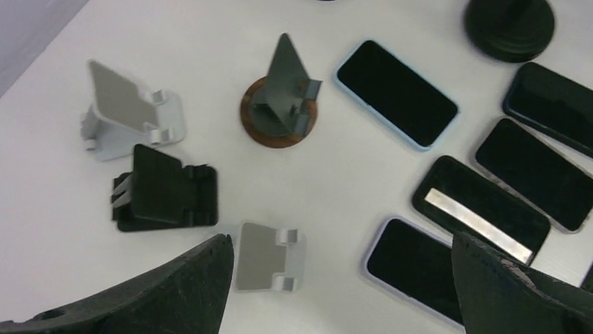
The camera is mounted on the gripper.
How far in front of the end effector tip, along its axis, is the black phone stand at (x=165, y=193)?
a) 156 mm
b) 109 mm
a
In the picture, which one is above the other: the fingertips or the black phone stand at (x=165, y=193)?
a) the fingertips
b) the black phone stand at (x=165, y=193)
b
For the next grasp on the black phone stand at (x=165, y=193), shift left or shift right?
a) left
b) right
a
